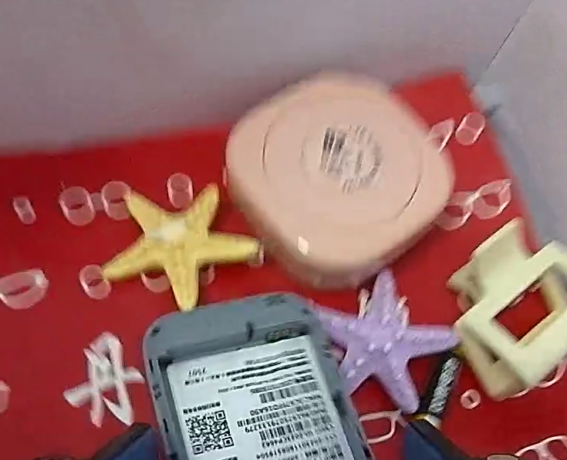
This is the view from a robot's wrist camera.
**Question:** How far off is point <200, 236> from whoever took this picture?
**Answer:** Roughly 20.7cm

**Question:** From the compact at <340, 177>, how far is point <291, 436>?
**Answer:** Roughly 9.2cm

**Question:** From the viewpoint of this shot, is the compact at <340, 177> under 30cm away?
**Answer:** Yes

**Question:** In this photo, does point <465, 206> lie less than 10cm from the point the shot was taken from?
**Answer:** No

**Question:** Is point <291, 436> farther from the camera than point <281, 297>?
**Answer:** No

